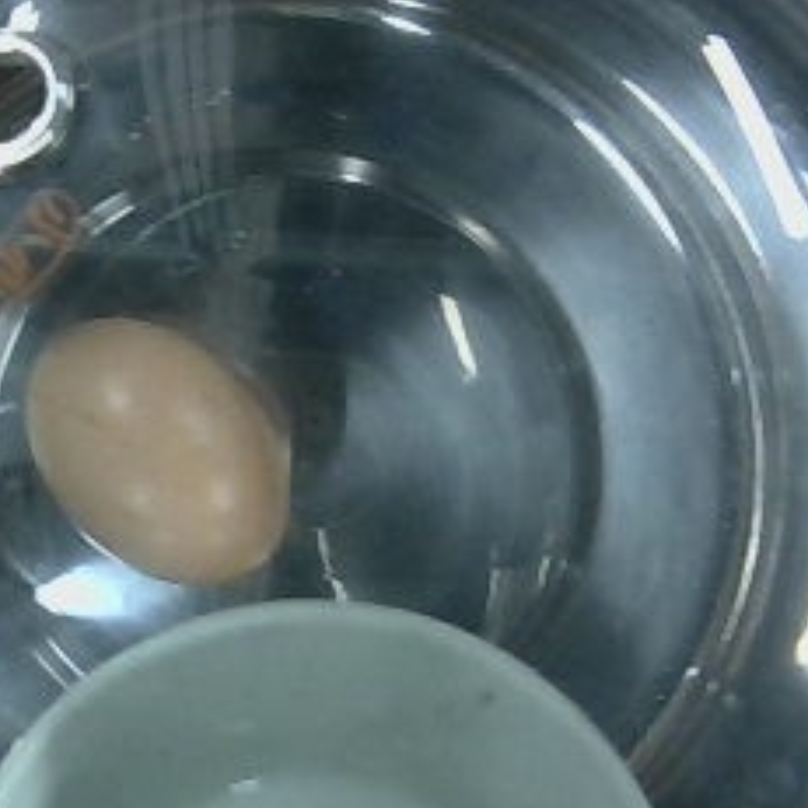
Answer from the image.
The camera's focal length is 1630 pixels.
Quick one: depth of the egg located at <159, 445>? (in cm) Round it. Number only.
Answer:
31
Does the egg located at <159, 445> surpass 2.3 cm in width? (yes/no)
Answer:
Yes.
